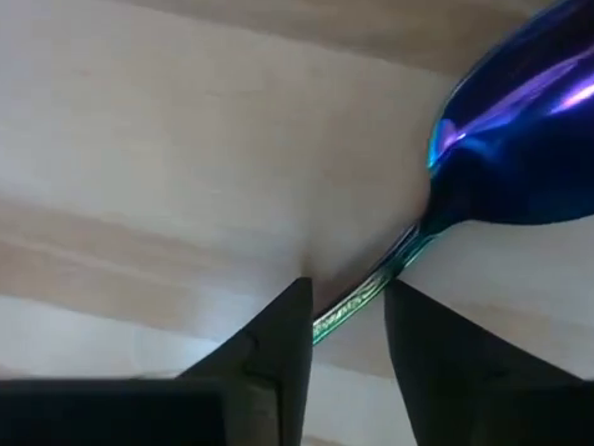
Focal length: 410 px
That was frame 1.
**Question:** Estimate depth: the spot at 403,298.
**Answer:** 0.090 m.

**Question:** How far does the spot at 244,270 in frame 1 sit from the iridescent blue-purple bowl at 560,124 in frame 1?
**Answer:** 0.077 m.

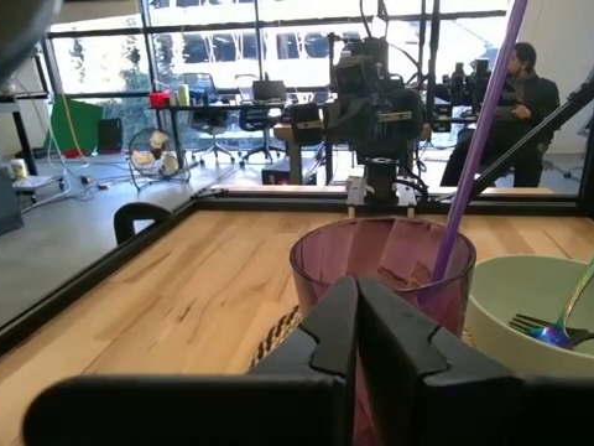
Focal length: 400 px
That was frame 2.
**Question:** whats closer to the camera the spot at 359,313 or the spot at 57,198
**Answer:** The spot at 359,313.

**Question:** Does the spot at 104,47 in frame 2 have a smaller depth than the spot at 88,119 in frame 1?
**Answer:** No.

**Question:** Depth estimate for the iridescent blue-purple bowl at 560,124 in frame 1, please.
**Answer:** 0.073 m.

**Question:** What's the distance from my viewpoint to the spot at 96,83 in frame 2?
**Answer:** 4.884 m.

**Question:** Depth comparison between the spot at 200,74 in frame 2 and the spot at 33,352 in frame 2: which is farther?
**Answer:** The spot at 200,74 in frame 2.

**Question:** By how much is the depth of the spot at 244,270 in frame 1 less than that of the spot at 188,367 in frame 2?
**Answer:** 0.271 m.

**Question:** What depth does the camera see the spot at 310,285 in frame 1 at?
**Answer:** 0.098 m.

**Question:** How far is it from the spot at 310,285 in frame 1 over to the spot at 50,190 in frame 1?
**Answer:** 0.070 m.

